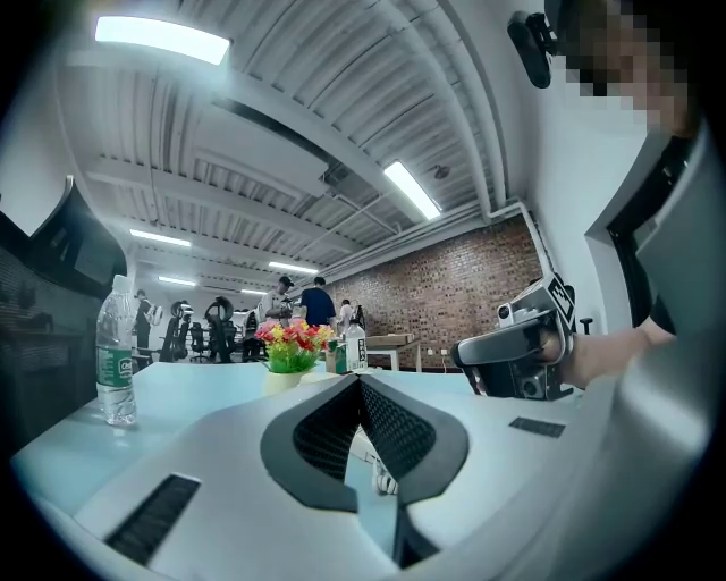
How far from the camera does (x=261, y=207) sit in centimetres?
250.7

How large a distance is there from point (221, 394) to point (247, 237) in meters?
4.10

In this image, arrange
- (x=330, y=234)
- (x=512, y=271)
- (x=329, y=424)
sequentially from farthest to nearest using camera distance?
(x=330, y=234)
(x=512, y=271)
(x=329, y=424)

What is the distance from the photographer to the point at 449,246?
3162mm

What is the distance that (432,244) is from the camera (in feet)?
11.04

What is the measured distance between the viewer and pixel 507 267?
245.0cm

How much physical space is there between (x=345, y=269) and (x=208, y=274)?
4007 millimetres

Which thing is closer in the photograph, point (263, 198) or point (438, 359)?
point (263, 198)

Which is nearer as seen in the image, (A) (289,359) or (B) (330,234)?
(A) (289,359)

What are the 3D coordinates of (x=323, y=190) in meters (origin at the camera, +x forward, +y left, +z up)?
(2.044, 0.511, 1.317)

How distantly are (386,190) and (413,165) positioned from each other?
59.8cm

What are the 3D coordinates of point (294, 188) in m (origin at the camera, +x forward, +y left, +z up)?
(2.034, 0.924, 1.368)

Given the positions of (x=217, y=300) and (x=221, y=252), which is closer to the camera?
(x=217, y=300)

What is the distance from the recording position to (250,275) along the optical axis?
483.5 cm

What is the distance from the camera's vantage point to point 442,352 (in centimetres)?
305.5

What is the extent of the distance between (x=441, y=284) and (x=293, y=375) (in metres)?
3.38

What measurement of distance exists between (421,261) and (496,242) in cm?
152.3

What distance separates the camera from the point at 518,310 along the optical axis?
17.8 centimetres

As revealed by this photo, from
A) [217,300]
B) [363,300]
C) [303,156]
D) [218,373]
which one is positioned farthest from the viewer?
[363,300]

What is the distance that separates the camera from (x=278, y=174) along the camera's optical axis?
1.66m

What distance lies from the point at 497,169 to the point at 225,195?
12.878 feet

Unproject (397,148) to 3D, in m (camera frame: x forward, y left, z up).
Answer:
(1.852, -0.459, 1.868)

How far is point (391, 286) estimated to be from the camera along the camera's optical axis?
12.938ft
